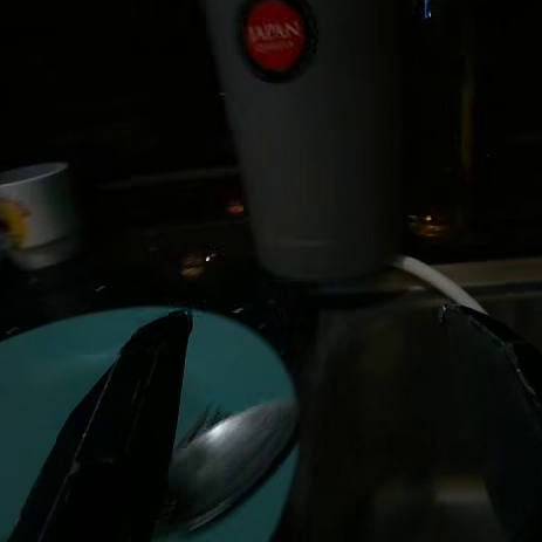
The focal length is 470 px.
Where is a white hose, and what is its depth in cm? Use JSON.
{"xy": [406, 263], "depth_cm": 34.9}
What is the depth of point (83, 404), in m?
0.075
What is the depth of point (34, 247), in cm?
42.1
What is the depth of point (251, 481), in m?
0.167
